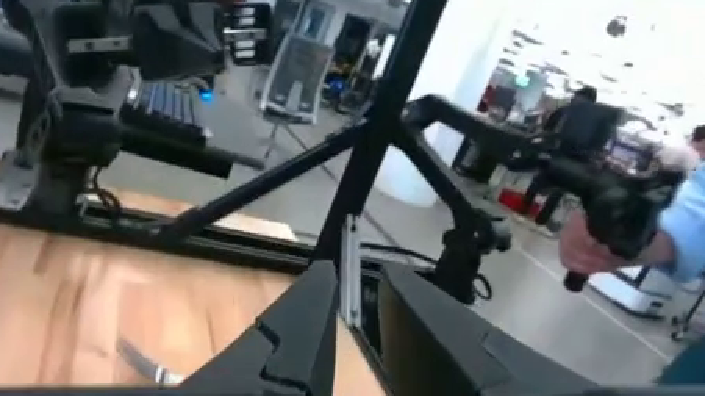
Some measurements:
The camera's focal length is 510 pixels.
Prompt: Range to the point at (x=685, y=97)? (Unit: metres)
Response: Roughly 3.94 m.

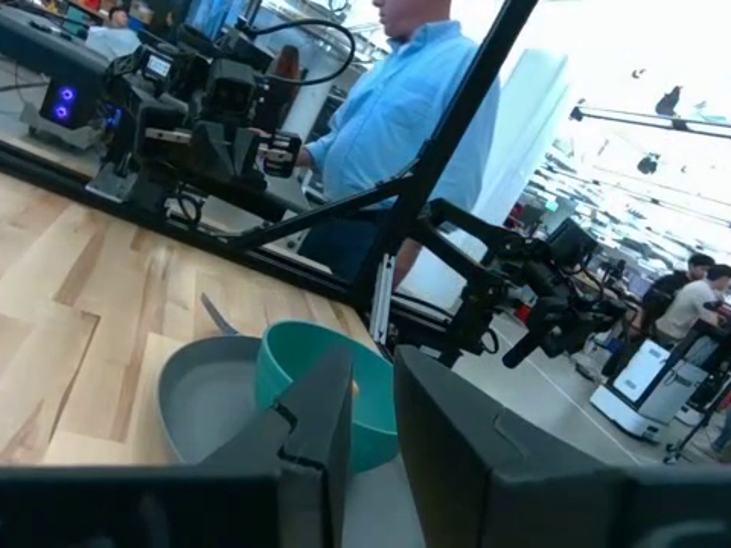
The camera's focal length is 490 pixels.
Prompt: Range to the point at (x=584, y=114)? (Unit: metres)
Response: Roughly 4.68 m.

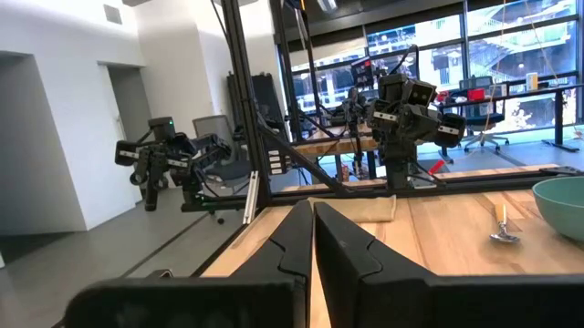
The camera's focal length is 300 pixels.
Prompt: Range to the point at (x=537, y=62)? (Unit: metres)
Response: Roughly 4.27 m.

